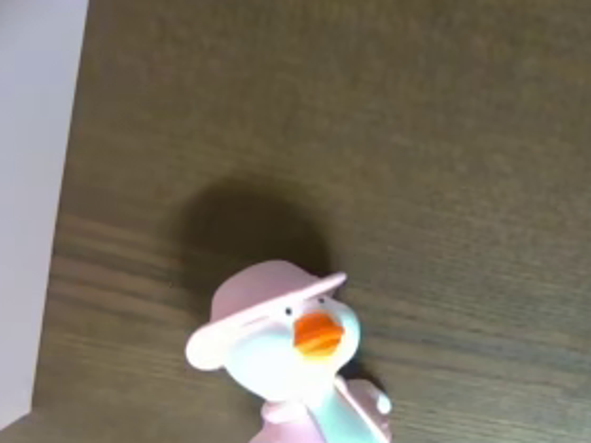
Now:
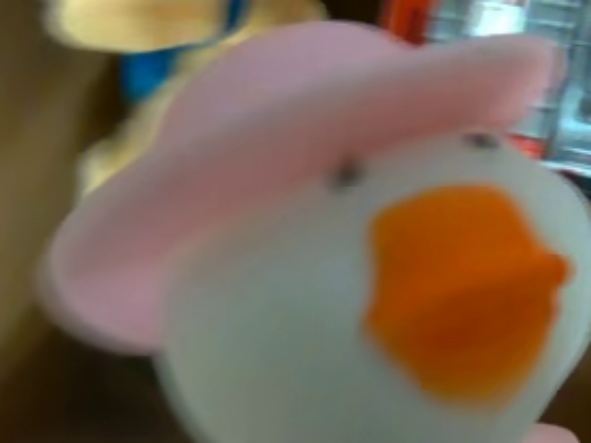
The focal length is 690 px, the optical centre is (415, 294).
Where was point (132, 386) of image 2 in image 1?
out of view
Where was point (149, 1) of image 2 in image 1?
out of view
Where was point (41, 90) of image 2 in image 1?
out of view
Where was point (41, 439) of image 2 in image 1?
out of view
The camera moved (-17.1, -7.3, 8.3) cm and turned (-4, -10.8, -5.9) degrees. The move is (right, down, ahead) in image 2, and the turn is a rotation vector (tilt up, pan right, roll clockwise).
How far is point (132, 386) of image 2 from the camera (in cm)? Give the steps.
Match in image 1: out of view, so can't triangulate
Estimated depth ≈ 23.8 cm
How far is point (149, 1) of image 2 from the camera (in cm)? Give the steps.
Match in image 1: out of view, so can't triangulate
Estimated depth ≈ 12.4 cm
